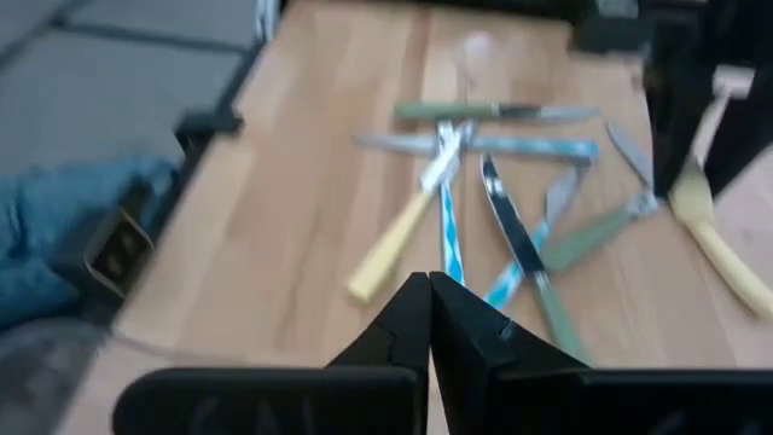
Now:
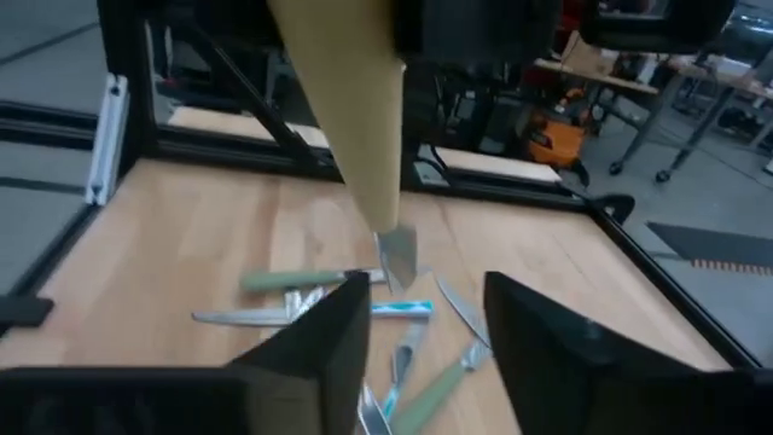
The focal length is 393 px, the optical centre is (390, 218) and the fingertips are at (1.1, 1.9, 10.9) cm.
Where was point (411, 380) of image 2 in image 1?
[564, 218]
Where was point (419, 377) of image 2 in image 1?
[574, 217]
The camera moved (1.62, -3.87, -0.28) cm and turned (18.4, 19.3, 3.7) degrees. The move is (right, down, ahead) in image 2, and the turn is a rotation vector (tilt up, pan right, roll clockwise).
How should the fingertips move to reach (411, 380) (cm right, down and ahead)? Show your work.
Match in image 1: (564, 218)
Lens distortion: small
Corrected for the turn = (564, 218) rotated by (-18.4, -19.3, -3.7) degrees = (429, 337)
Shift in y = 337 - 380 = -43 px
Pixels from centre = 337 - 218 = 119 px
Depth = (focal length × move down - pixels from centre × move ahead) / shift = (393 × (-3.87) - 119 × (-0.28)) / (-43) = (-1520.91 - (-33.32)) / (-43) = -1487.59 / (-43) = 34.6 cm
Right of the camera = (x - centre x) × depth / focal length = (411 - 390) × 34.6 / 393 = 1.8 cm
Down from the camera = (y - centre y) × depth / focal length = (380 - 218) × 34.6 / 393 = 14.3 cm
From the fingertips = (right, down, depth) - fingertips = (1.8, 14.3, 34.6) - (1.1, 1.9, 10.9) = (0.7, 12.4, 23.7) cm
Between the fingers? no
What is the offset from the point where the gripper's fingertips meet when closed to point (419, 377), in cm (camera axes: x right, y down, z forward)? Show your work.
Match in image 1: (574, 217)
Lens distortion: small
Corrected for the turn = (574, 217) rotated by (-18.4, -19.3, -3.7) degrees = (437, 335)
Shift in y = 335 - 377 = -42 px
Pixels from centre = 335 - 218 = 117 px
Depth = (focal length × move down - pixels from centre × move ahead) / shift = (393 × (-3.87) - 117 × (-0.28)) / (-42) = (-1520.91 - (-32.76)) / (-42) = -1488.15 / (-42) = 35.4 cm
Right of the camera ≈ 2.7 cm
Down from the camera ≈ 14.5 cm
From the fingertips = (right, down, depth) - fingertips = (2.7, 14.5, 35.4) - (1.1, 1.9, 10.9) = (1.6, 12.6, 24.5) cm
Between the fingers? no
